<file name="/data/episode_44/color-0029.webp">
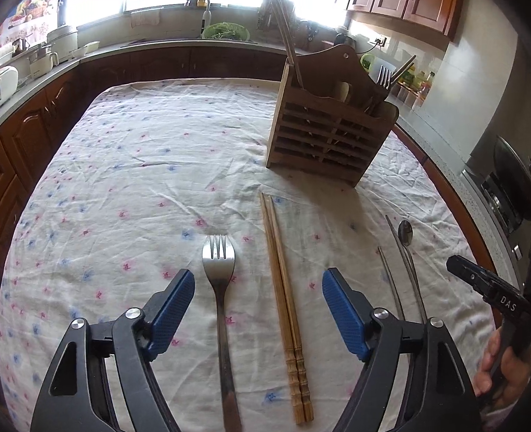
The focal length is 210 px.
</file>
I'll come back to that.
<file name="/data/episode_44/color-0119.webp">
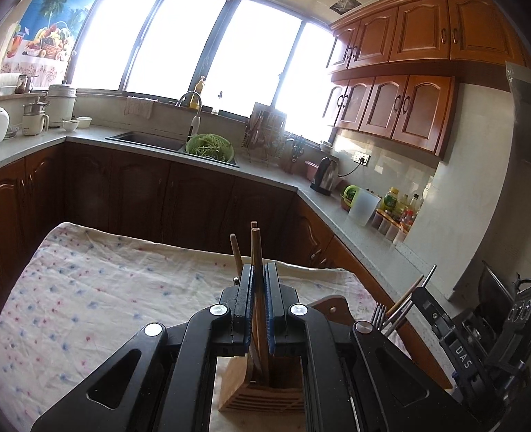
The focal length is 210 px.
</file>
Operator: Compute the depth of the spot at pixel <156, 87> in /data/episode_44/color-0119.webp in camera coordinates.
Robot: About 136.4 cm.
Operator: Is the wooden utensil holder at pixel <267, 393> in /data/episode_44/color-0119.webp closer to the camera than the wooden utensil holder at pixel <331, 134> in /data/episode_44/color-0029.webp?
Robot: Yes.
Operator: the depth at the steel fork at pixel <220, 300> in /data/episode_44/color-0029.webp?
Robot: About 16.3 cm.
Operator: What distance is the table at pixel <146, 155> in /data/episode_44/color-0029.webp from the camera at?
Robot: About 24.9 cm.
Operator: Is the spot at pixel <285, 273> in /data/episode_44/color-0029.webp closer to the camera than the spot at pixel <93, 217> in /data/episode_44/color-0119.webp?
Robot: Yes.
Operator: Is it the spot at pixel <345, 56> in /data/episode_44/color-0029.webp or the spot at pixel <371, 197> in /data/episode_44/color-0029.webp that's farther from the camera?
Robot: The spot at pixel <371, 197> in /data/episode_44/color-0029.webp.
